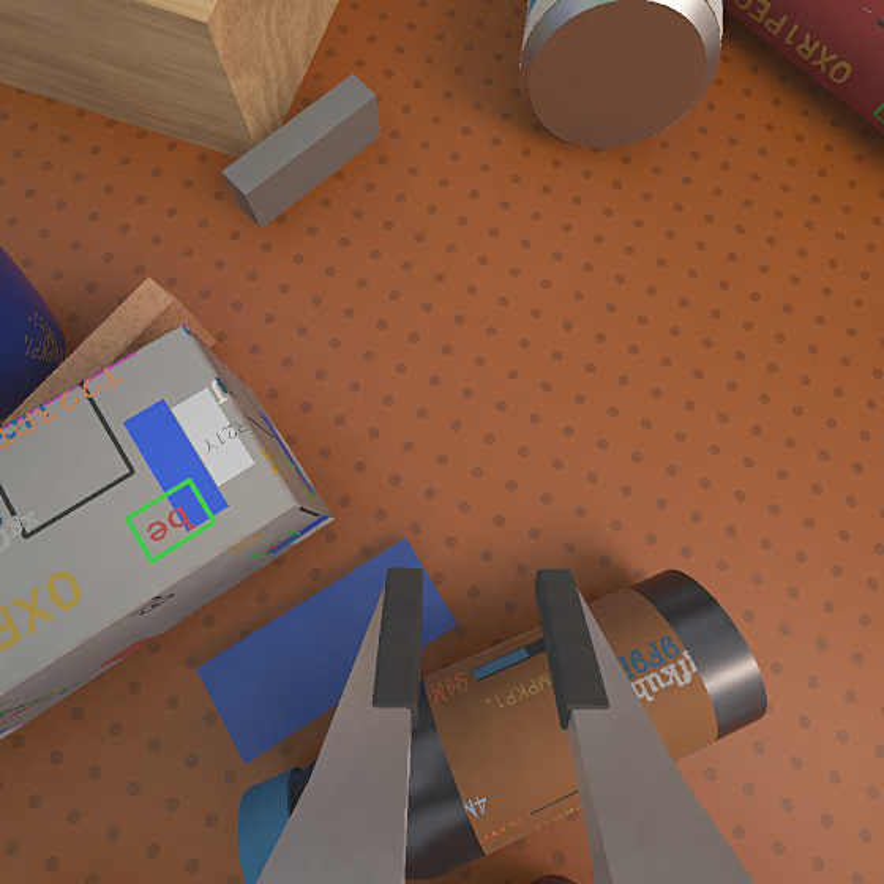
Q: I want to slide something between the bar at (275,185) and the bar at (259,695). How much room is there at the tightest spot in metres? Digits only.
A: 0.129
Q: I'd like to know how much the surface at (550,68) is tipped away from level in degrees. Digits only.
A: 90
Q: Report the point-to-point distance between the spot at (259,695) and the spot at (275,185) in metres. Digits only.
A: 0.173
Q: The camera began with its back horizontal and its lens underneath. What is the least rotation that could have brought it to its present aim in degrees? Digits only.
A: 12
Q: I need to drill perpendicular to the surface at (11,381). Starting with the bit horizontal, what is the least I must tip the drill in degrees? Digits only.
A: 13
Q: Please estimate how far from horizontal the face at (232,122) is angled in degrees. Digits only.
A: 90
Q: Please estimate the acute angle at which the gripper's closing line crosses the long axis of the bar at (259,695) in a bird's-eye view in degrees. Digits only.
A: 32
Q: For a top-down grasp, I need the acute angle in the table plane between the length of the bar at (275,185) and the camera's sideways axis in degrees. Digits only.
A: 44
